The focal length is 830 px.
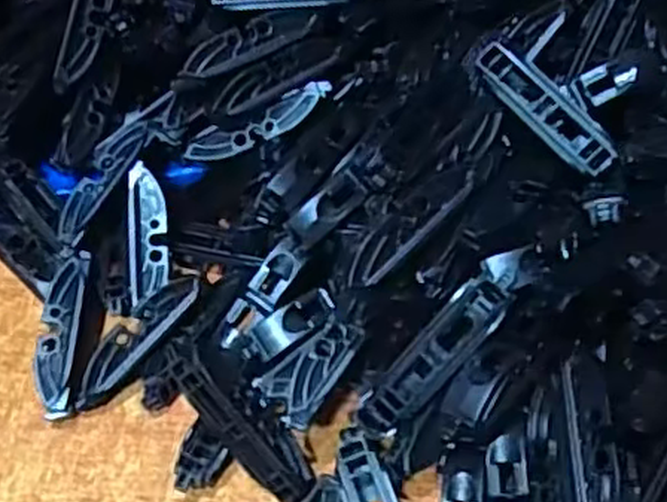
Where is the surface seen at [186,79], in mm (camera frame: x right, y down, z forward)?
(-71, -83, 398)

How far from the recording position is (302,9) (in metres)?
0.406

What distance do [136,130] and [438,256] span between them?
17.2 centimetres

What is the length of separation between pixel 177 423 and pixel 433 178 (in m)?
0.157

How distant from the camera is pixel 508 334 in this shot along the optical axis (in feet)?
1.072

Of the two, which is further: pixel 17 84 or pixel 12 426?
pixel 17 84

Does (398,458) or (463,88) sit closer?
(398,458)

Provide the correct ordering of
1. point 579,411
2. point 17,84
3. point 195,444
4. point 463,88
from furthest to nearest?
point 17,84
point 463,88
point 195,444
point 579,411

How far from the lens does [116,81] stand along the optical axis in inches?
17.52

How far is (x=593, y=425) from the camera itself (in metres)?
0.311

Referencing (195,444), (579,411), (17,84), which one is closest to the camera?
(579,411)

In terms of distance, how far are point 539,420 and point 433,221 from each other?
8.8 cm

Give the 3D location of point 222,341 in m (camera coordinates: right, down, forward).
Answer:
(-0.050, 0.041, 0.372)

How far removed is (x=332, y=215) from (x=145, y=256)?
0.101m

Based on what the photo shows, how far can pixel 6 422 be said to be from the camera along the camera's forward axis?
37.7 cm

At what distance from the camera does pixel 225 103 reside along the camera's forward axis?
0.393 metres

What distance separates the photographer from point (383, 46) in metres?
0.413

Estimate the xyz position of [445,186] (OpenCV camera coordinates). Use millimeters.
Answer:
(47, -27, 347)

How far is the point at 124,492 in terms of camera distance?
1.162 feet

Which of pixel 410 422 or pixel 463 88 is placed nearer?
pixel 410 422

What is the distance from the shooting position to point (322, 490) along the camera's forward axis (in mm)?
336

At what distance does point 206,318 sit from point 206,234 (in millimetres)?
51
